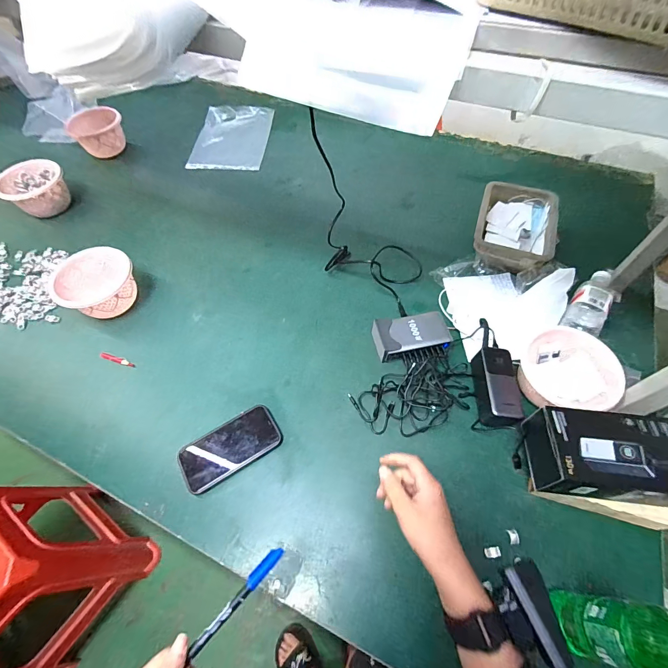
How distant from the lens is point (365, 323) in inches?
27.01

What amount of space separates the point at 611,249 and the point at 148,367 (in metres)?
1.059

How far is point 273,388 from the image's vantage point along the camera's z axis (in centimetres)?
61.8

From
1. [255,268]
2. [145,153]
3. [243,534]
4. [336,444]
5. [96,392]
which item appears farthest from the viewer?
[145,153]

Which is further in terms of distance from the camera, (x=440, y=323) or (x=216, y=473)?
(x=440, y=323)

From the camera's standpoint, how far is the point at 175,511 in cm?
51.7

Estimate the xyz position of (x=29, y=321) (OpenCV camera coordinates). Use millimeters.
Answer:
(-613, -25, 687)

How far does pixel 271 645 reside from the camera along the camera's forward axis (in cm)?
95.1

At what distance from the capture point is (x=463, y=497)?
0.515m

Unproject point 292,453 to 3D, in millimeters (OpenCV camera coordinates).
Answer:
(-67, 194, 555)

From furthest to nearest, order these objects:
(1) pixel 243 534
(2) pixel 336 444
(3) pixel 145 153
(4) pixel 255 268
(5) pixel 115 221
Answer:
(3) pixel 145 153
(5) pixel 115 221
(4) pixel 255 268
(2) pixel 336 444
(1) pixel 243 534

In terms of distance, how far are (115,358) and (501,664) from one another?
705mm

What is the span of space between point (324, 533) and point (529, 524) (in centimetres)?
29.5

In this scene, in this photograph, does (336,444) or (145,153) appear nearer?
(336,444)

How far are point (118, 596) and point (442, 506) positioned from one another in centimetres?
114.9

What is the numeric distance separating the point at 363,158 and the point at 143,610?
4.671 feet

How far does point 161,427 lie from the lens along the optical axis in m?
0.596

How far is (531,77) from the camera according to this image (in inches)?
11.43

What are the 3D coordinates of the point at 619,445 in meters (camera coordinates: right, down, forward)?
(0.369, 0.144, 0.441)

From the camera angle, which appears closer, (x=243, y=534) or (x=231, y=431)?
(x=243, y=534)

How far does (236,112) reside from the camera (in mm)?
1049

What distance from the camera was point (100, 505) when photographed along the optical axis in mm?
1038

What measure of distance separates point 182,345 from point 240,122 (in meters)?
0.752
